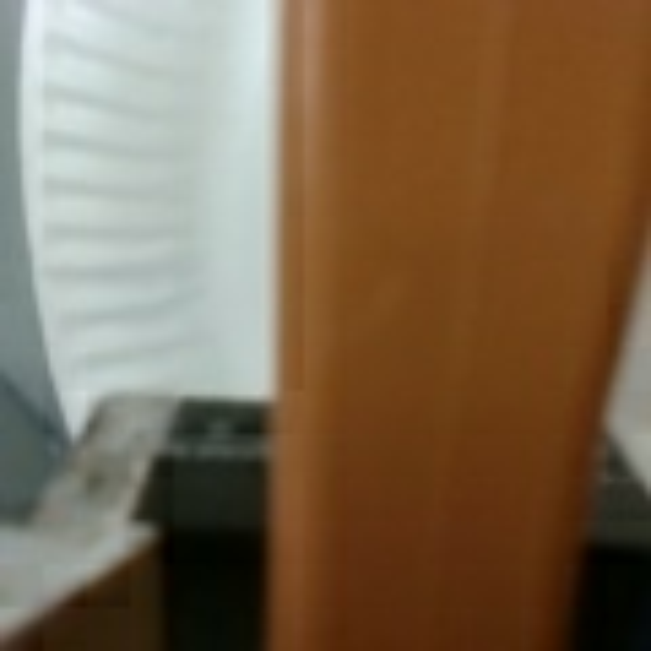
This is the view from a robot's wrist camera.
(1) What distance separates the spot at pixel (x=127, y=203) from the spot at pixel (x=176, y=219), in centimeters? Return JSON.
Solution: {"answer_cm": 1}
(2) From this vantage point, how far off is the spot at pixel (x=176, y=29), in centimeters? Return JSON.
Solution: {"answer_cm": 15}
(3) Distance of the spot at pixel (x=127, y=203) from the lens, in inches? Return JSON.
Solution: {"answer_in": 6}
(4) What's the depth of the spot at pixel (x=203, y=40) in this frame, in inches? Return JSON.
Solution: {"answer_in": 6}
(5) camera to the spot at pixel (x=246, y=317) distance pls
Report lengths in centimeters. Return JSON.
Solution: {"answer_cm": 16}
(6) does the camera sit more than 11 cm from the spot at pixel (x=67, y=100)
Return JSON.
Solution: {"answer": true}
